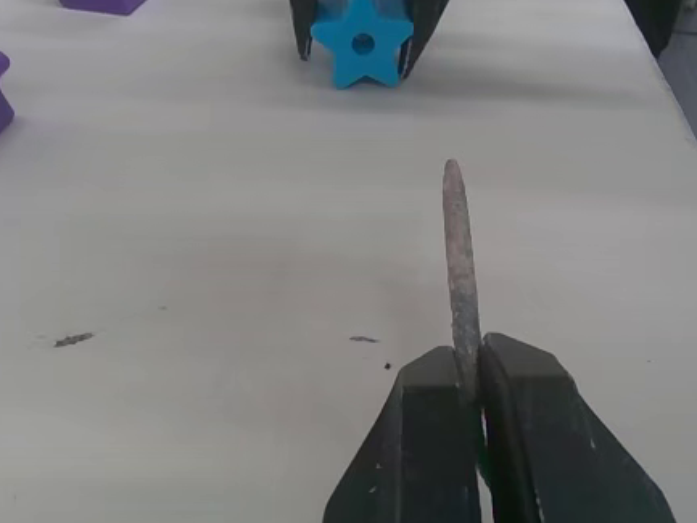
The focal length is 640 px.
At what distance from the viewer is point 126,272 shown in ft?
0.53

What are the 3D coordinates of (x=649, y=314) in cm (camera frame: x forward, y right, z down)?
(14.7, 7.3, 1.3)

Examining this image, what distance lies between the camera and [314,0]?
0.21 m

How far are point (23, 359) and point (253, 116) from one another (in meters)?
0.11

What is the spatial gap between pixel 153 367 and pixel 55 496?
3.1 centimetres

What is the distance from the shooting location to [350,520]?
6.4cm

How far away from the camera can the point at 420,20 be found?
0.704 ft

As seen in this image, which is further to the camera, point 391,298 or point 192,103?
point 192,103

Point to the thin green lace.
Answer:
[456,266]

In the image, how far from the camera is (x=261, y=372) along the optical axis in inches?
5.36

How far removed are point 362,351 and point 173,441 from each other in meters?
0.04

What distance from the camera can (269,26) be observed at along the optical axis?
0.862ft

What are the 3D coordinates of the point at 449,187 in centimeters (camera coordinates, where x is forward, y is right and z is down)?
(12.6, 2.0, -1.5)

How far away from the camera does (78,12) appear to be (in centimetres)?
27.0

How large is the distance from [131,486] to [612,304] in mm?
113

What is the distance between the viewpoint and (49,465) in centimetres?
12.1

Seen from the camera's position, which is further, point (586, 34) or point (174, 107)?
point (586, 34)

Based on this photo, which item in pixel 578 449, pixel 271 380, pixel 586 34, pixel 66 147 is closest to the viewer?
pixel 578 449
